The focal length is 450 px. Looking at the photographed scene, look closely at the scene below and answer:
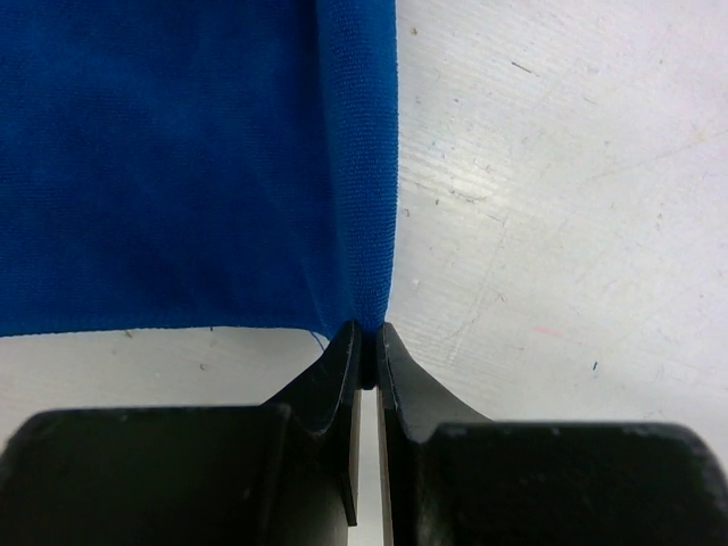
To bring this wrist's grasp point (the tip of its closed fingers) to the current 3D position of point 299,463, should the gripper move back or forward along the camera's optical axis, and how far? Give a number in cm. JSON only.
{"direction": "back", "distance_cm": 10.5}

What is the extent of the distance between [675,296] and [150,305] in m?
0.24

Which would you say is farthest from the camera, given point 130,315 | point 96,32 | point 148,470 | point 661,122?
point 661,122

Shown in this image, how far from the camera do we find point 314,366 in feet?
0.34

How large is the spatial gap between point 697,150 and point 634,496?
234 millimetres

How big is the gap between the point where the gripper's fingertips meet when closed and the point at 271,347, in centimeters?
6.0

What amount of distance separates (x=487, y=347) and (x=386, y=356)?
0.356ft

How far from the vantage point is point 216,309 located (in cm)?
18.1

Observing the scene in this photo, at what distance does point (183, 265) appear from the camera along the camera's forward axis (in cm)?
17.5

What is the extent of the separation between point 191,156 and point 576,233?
167mm

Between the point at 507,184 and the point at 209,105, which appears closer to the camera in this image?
the point at 209,105

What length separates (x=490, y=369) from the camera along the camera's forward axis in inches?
8.23

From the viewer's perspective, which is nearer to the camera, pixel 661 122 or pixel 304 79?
pixel 304 79

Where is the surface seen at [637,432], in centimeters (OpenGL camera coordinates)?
(2.0, -1.1, -3.3)

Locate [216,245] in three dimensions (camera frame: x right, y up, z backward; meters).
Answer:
(-0.061, 0.014, -0.174)

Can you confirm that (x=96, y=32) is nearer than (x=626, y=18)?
Yes

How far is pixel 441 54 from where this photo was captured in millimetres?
181

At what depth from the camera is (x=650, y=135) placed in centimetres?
20.2

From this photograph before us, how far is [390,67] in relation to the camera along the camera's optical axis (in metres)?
0.13

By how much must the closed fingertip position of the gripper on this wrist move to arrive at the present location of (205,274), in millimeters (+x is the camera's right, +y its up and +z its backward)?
(-65, 20, -27)

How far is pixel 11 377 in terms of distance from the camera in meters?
0.18

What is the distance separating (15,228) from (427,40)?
0.569 feet

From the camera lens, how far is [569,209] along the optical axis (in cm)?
20.2

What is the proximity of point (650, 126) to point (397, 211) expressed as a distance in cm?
12.3

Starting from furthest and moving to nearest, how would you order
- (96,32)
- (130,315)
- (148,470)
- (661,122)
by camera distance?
(661,122) → (130,315) → (96,32) → (148,470)

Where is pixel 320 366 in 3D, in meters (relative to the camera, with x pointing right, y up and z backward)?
(-0.012, -0.020, -0.103)

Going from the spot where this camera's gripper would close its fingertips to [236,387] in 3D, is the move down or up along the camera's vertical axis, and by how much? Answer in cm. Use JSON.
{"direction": "down", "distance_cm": 2.8}
